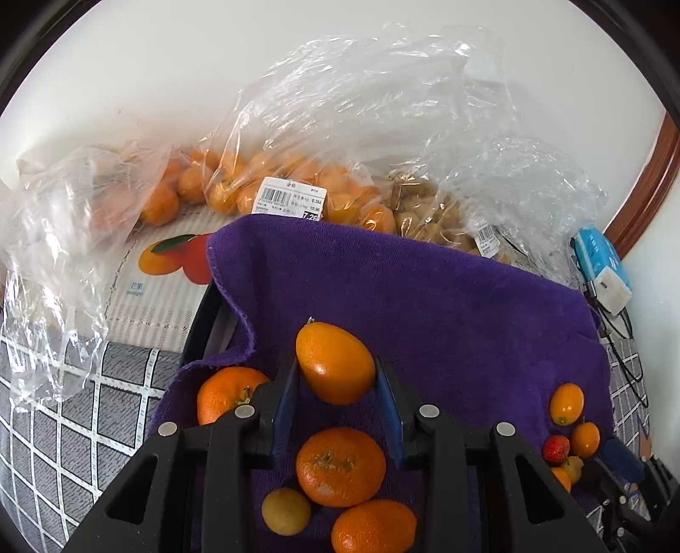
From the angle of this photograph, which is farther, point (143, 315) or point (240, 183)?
point (240, 183)

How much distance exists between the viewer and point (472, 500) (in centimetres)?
10.3

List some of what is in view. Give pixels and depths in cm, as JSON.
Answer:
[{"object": "small yellow fruit", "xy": [286, 511], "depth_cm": 8.4}, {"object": "oval orange fruit", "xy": [336, 364], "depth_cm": 10.1}, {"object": "mango-print box", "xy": [162, 272], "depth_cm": 16.9}, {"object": "purple towel", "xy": [425, 289], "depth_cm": 18.0}]

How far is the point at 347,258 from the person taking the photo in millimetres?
167

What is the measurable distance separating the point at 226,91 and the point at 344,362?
0.899ft

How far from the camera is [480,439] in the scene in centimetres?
6.4

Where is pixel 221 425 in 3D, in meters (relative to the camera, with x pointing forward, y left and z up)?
(0.068, 0.035, -0.040)

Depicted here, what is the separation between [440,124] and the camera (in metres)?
0.196

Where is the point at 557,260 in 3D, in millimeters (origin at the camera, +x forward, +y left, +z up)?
(246, -288, 45)

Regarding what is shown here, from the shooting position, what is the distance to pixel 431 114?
0.189m

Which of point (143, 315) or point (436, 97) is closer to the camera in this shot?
point (143, 315)

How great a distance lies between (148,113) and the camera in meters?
0.186

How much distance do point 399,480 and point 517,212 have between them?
272 millimetres

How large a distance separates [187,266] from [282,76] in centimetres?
17.3

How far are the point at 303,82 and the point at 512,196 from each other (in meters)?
0.235

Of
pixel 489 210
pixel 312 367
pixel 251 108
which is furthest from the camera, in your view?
pixel 489 210

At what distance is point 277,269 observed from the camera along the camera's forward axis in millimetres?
165

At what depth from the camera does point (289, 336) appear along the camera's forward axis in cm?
15.2
